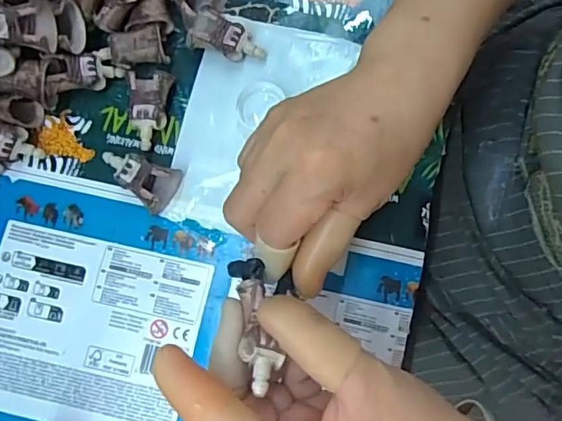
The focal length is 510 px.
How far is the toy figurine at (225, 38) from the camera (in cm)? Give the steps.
Edge pixels: (186, 25), (265, 52)
True size ~ 5.4 cm
Size in the image = sqrt((265 - 186)**2 + (52 - 25)**2) = 83 px
Depth = focal length * true size / size in the image = 510 * 5.4 / 83 = 33.2 cm
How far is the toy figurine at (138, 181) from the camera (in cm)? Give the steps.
Edge pixels: (101, 155), (180, 186)
True size ~ 5.2 cm
Size in the image = sqrt((180 - 101)**2 + (186 - 155)**2) = 85 px
Depth = focal length * true size / size in the image = 510 * 5.2 / 85 = 31.2 cm
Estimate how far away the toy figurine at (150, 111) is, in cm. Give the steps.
Edge pixels: (150, 72), (150, 149)
True size ~ 4.9 cm
Size in the image = 149 - 72 = 77 px
Depth = focal length * true size / size in the image = 510 * 4.9 / 77 = 32.5 cm
